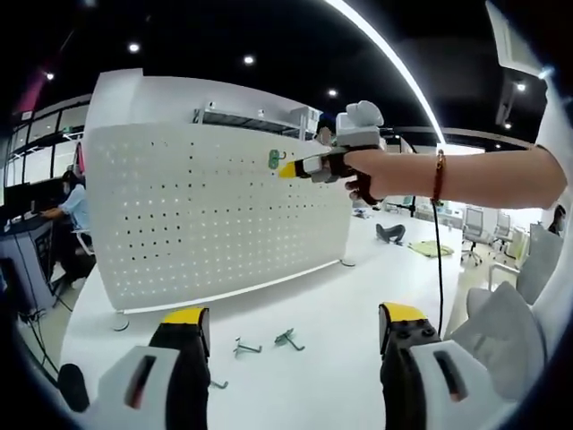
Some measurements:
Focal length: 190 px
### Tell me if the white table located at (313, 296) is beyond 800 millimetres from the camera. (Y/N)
N

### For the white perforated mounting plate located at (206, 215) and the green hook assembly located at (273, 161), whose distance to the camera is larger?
green hook assembly

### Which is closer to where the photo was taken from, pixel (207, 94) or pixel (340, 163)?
pixel (340, 163)

